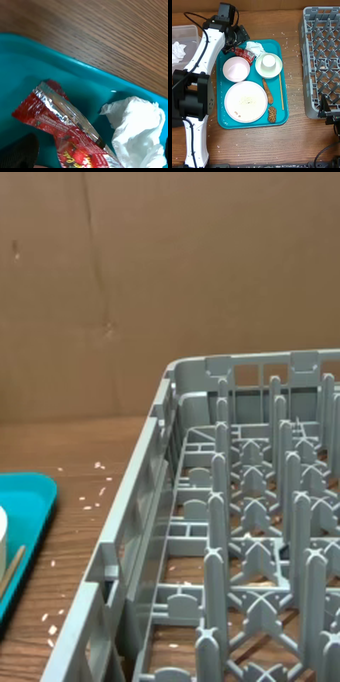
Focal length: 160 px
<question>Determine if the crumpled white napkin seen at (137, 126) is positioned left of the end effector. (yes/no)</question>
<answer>No.</answer>
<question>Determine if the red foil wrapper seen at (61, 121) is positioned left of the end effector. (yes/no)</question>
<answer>Yes.</answer>
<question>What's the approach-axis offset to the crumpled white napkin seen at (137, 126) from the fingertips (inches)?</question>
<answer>2.0 inches.</answer>
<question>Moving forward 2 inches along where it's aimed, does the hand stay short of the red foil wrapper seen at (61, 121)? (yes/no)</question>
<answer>No.</answer>
